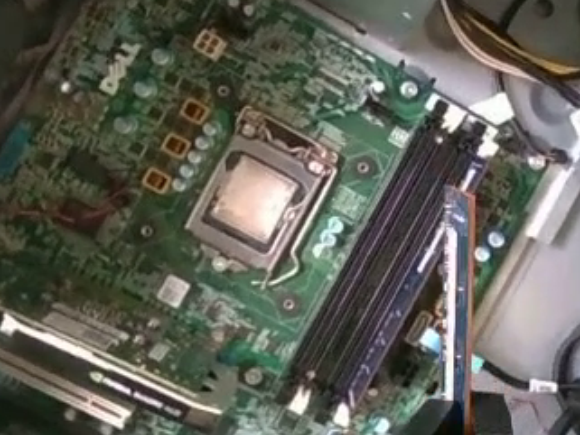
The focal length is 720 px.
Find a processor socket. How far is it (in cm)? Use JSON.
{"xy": [273, 175], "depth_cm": 33.7}
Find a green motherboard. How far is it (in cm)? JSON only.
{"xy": [168, 210], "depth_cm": 33.7}
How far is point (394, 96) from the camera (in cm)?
34.7
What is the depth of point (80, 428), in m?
0.331
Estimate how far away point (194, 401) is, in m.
0.275
